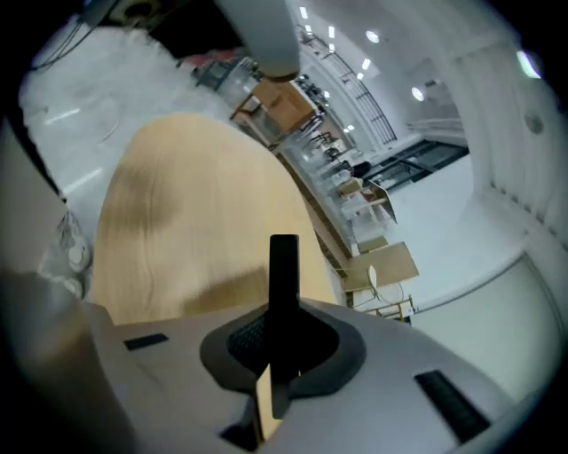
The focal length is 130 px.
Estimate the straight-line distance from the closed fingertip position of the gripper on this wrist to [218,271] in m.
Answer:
0.126

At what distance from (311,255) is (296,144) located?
6.821 ft

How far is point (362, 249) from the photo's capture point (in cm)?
206.1

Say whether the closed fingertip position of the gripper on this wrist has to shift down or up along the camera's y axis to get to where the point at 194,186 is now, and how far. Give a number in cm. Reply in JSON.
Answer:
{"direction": "up", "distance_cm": 13.3}

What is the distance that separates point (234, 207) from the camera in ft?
0.862

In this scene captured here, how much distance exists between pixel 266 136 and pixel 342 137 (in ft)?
19.614

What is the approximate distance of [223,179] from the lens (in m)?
0.268

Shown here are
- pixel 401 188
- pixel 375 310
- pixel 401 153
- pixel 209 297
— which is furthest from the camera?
pixel 401 153

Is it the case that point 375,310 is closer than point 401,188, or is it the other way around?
point 375,310

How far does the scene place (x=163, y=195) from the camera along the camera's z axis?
16.2cm

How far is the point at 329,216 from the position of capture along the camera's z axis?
1751mm

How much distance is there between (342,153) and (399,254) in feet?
19.974

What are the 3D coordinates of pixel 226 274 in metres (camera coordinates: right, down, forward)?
(-0.093, 0.069, 0.195)

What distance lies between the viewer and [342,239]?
1.833 metres

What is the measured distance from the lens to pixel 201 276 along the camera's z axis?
166mm

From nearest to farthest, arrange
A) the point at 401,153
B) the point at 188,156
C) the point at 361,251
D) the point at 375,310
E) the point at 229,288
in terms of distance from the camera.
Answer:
the point at 229,288 < the point at 188,156 < the point at 375,310 < the point at 361,251 < the point at 401,153

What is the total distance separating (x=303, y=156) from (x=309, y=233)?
1.764 meters

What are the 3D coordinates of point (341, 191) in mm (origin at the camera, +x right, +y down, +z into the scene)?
(1275, -903, 2878)

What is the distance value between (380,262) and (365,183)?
12.625 ft

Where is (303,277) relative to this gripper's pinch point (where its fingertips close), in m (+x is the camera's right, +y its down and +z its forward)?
(0.055, 0.071, 0.230)

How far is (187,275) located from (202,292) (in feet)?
0.102

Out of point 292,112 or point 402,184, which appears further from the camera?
point 402,184

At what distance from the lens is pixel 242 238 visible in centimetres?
24.7

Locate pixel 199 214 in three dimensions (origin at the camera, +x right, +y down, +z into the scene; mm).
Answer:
(-143, -27, 199)

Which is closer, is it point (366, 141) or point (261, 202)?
point (261, 202)

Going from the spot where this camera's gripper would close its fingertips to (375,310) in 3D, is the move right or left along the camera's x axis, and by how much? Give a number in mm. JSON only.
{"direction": "right", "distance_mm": 890}

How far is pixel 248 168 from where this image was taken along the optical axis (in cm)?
35.6
